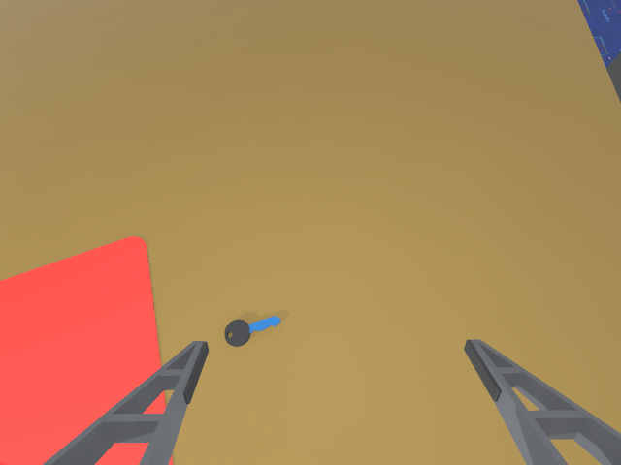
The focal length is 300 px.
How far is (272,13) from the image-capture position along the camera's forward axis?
0.375m

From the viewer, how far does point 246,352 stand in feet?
0.693

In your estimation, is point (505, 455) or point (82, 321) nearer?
point (505, 455)

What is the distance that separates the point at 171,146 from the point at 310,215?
6.30 inches

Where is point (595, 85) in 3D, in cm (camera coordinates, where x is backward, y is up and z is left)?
(-28.5, 13.8, -26.8)

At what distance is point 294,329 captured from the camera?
0.705ft

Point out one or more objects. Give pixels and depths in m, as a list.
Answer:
- key (246,329): 0.215 m

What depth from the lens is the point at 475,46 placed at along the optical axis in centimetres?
32.0

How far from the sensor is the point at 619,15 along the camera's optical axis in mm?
1488

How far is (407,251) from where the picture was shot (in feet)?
0.762

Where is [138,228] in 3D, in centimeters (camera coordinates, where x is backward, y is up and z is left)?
(-26.1, 0.4, 14.8)

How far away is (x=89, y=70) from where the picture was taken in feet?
1.172

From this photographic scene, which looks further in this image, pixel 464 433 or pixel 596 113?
pixel 596 113

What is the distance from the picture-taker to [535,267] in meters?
0.219

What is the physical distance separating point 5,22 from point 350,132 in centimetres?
51.4

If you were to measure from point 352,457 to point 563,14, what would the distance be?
18.65 inches

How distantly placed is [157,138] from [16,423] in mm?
249

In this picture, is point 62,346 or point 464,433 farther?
point 62,346
